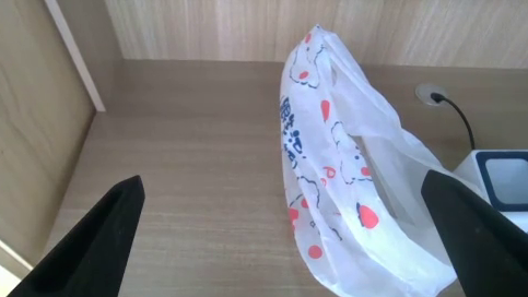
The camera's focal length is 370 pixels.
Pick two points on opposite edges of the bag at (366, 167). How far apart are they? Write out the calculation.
Actual span ~ 21.0 cm
Edges: (283, 172), (438, 163)
Span in pixels = sqrt((438 - 283)**2 + (172 - 163)**2) = 155 px
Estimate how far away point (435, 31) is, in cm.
62.1
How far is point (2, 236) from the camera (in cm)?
43.1
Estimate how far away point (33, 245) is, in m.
0.487
